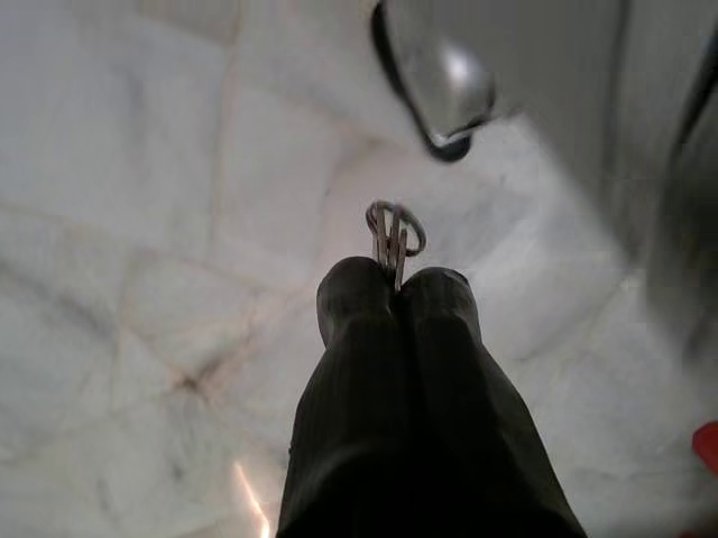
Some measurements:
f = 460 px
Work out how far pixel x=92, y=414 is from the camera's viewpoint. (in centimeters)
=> 77.7 centimeters
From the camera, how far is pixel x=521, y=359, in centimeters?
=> 73.7 centimeters
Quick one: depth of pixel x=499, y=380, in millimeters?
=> 66 millimeters
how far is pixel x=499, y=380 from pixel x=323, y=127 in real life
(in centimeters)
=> 53.3 centimeters
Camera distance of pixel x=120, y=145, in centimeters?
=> 57.5 centimeters
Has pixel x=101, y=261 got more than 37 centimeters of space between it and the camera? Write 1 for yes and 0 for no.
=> 1
